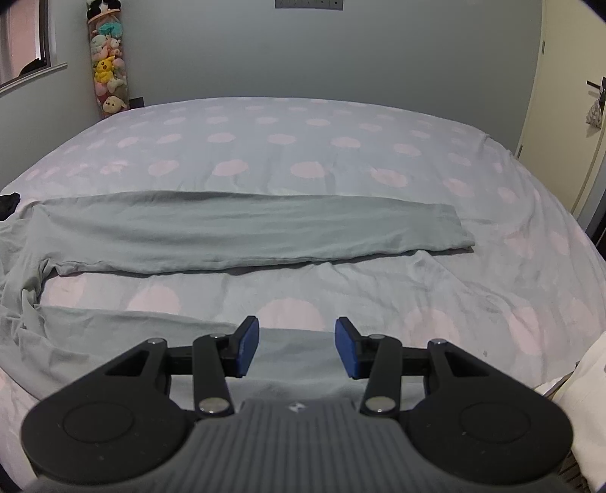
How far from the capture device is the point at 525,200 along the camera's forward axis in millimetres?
486

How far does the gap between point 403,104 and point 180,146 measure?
5.045 feet

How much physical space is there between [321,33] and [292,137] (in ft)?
4.266

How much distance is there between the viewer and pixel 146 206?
1.373 ft

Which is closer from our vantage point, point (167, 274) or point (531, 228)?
point (167, 274)

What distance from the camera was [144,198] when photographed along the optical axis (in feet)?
1.404

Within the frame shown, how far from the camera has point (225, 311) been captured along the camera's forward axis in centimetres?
28.2

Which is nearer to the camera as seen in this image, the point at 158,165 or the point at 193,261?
the point at 193,261

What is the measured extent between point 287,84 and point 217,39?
0.594m

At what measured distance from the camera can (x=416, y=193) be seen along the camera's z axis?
462 millimetres

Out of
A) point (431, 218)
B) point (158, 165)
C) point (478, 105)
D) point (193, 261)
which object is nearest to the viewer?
point (193, 261)

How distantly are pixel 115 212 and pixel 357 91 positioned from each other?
5.427 feet

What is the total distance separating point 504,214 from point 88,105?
248.1 centimetres

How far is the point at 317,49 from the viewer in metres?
1.422

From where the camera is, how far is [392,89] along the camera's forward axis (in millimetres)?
1516

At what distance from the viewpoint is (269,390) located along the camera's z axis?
0.219 meters

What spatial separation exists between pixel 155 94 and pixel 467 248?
2236 millimetres

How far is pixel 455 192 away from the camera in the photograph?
47.6 cm

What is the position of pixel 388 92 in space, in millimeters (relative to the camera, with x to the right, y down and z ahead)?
(577, -1031, 1531)

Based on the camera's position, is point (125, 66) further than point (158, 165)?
Yes

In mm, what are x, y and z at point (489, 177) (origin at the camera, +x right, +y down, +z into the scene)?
(465, -188, 556)

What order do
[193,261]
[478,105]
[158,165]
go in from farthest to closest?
[478,105] → [158,165] → [193,261]

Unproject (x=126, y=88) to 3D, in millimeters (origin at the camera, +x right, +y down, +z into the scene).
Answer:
(-1333, -1288, 1619)
